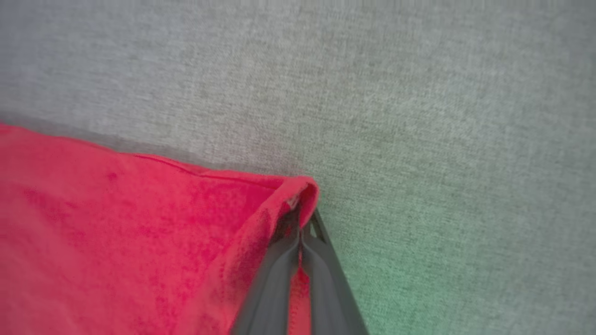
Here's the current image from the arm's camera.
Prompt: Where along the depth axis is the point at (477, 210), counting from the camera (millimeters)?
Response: around 93 mm

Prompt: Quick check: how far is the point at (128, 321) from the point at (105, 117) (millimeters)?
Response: around 94 mm

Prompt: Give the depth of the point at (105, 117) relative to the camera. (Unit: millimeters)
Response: around 104 mm

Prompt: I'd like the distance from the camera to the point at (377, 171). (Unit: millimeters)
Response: around 95 mm

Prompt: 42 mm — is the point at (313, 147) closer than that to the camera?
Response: no

